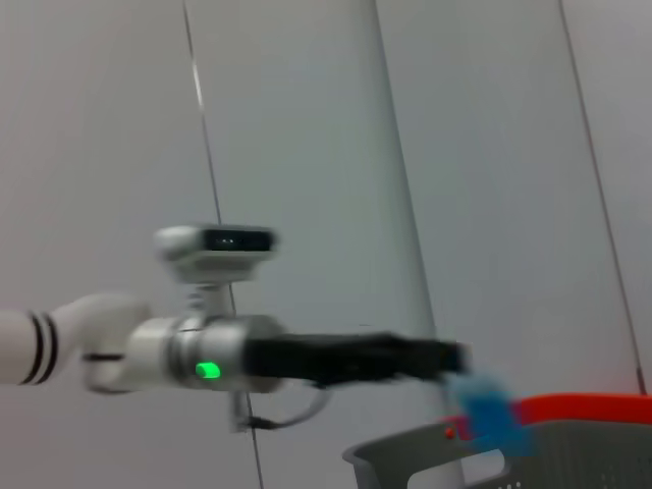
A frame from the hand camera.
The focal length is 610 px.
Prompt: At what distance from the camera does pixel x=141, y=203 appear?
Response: Roughly 0.850m

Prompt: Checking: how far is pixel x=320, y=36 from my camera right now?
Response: Roughly 0.925m

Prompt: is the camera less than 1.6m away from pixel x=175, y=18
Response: Yes

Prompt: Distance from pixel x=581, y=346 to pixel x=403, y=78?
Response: Roughly 0.427m

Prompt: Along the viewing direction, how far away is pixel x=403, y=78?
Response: Roughly 0.848m

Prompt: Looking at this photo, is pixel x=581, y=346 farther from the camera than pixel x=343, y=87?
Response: No

